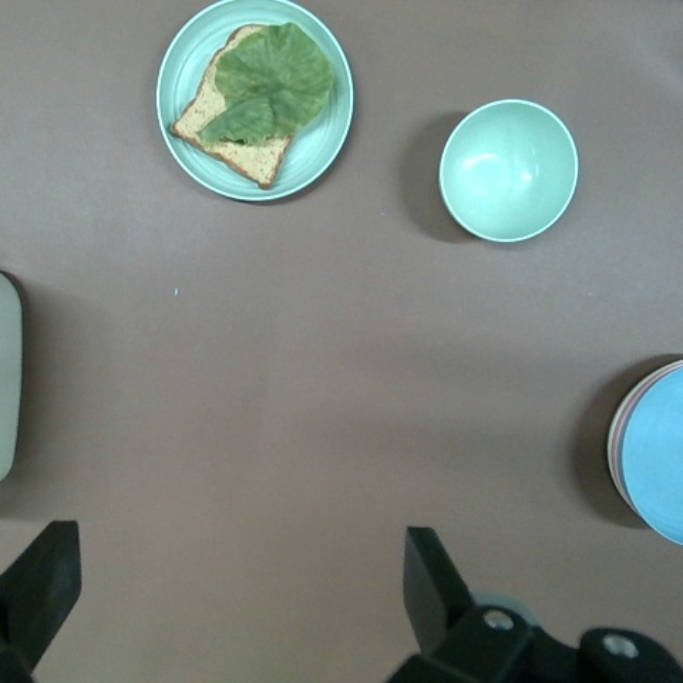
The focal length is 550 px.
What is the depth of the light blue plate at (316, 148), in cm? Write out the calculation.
True span ≈ 20.1 cm
Edges: (157, 101), (353, 101)
Span in the image = 353 - 157 = 196 px
Distance = focal length × true span / span in the image = 550 × 20.1 / 196 = 56.4 cm
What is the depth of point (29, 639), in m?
0.12
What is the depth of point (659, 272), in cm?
59.9
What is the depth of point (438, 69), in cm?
57.3
